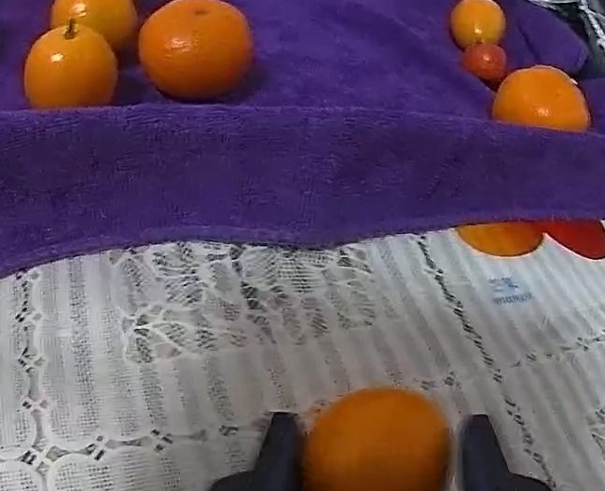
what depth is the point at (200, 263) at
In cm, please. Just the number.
16
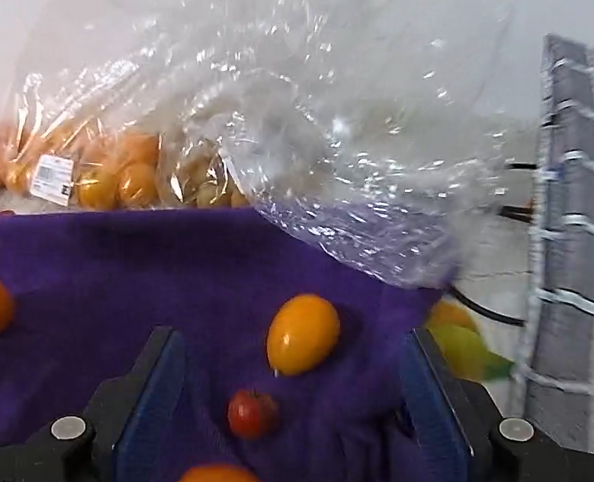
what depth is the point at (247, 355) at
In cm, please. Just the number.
24
